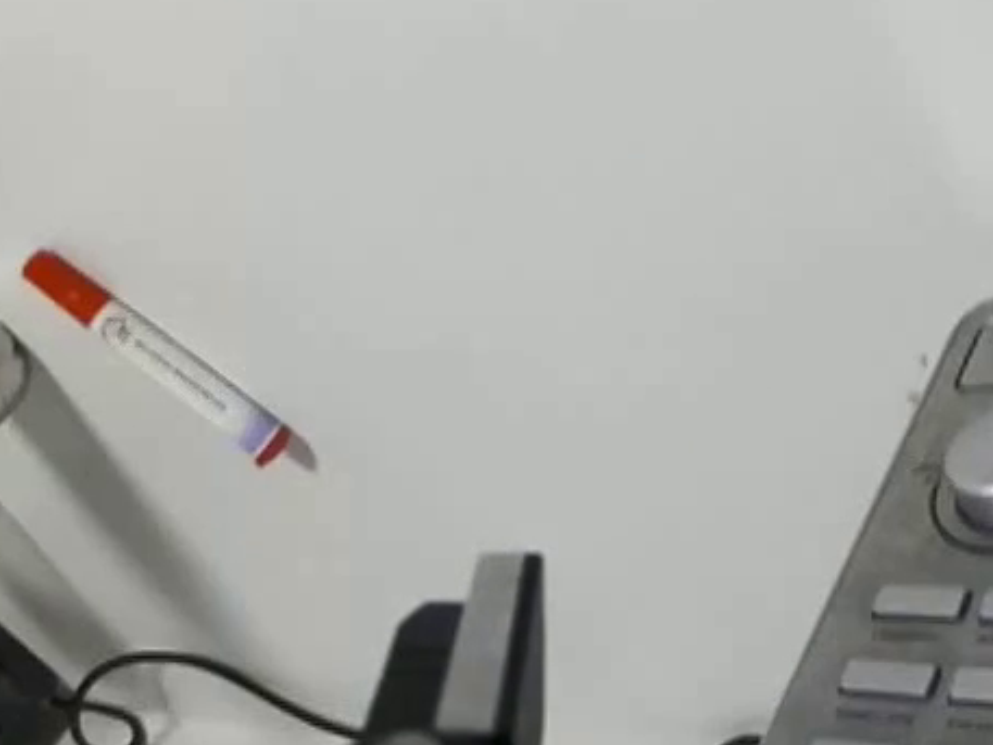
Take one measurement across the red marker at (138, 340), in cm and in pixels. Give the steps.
Actual span ≈ 15.5 cm
Edges: (31, 255), (302, 469)
Span in pixels = √((302 - 31)² + (469 - 255)²) = 345 px
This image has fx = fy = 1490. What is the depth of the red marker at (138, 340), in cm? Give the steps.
Depth = focal length × actual span / span in pixels = 1490 × 15.5 / 345 = 66.9 cm
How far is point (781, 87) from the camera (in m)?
0.41
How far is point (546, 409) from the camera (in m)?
0.58
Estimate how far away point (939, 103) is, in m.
0.39
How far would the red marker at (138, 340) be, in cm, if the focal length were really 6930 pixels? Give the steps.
Depth = focal length × actual span / span in pixels = 6930 × 15.5 / 345 = 311.3 cm
